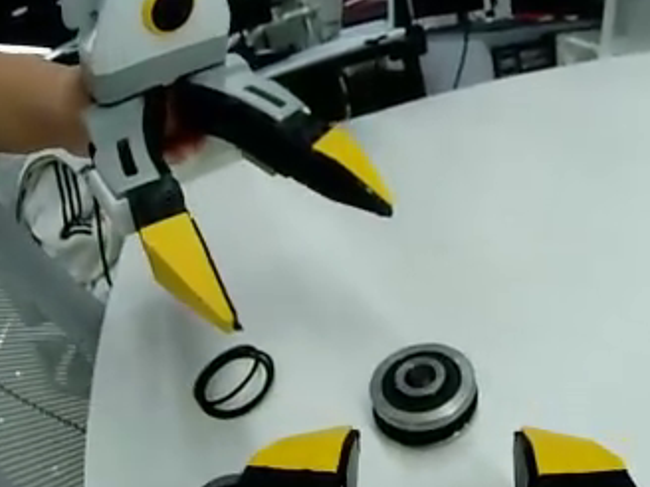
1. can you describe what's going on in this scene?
a gripper with yellow and black fingertips reaches over a white table from the upper left, with an arm behind it. on the table are some thin black rings and a round metal part, and another pair of yellow-tipped fingers shows at the bottom edge. the background is cluttered with dark equipment.
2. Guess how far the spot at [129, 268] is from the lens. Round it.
15 inches
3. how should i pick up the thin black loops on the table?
pinch them gently with the fingertips close to the tabletop, since they're thin and lie nearly flat.
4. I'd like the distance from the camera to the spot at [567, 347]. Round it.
6 inches
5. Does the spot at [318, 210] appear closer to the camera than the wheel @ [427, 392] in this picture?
no
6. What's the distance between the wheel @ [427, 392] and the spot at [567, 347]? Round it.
3 inches
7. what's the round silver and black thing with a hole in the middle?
it looks like a small metal wheel or pulley with a black ring around its hub.
